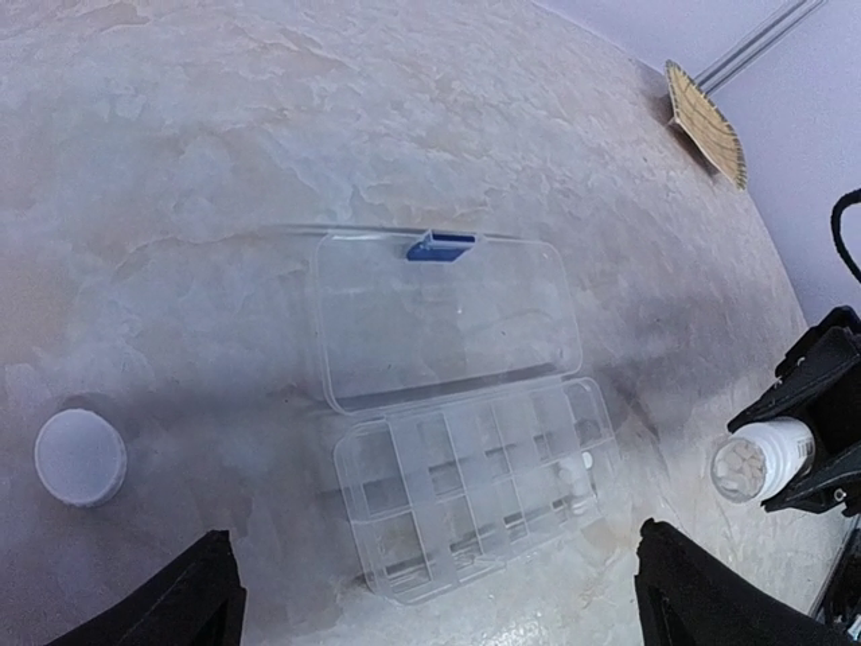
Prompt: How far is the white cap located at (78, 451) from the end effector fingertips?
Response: 0.108 m

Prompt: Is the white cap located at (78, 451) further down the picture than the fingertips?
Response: No

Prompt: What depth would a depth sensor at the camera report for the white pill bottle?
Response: 0.140 m

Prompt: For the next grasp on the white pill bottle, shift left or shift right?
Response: Right

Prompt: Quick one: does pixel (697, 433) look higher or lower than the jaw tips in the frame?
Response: Higher

